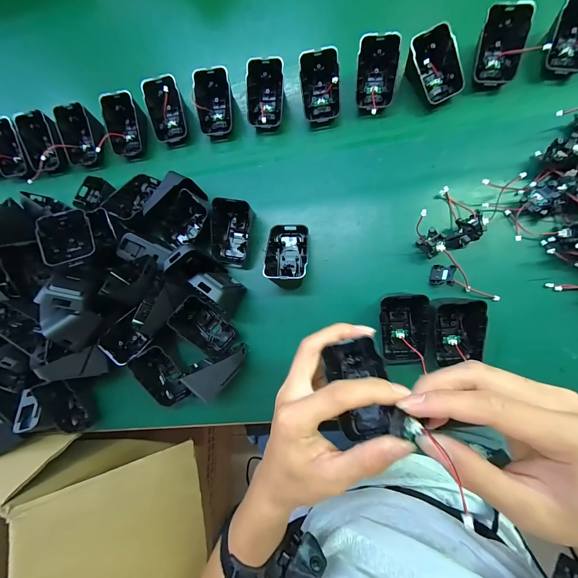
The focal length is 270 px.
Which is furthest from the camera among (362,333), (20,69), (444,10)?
(444,10)

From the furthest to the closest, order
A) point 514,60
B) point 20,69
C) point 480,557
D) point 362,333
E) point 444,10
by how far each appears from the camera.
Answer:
point 444,10 > point 20,69 > point 514,60 > point 480,557 > point 362,333

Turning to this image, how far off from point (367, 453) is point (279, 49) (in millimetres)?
944

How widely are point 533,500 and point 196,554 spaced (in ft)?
1.205

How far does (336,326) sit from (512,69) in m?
0.340

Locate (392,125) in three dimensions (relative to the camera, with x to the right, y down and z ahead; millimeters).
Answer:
(122, -192, 322)

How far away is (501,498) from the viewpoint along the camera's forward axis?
0.498 feet

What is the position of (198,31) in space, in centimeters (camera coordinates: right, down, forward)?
(-21.5, -61.3, 65.2)

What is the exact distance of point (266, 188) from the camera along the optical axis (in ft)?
1.085

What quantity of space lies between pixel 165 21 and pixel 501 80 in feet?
2.348

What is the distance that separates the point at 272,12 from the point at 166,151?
641 mm

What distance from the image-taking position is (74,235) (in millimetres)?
288

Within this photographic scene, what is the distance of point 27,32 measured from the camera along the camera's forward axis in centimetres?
53.6

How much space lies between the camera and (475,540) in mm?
262

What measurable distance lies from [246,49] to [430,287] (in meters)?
0.823

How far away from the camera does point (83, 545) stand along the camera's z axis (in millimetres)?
283

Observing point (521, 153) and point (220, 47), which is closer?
point (521, 153)

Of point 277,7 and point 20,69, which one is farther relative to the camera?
point 277,7

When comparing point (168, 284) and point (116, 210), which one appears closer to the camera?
point (168, 284)

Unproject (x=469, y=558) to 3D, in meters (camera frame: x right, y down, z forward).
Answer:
(0.169, 0.252, 0.256)

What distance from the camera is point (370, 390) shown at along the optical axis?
0.591ft

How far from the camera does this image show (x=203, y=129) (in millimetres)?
342

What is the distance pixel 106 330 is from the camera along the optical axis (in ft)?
0.976
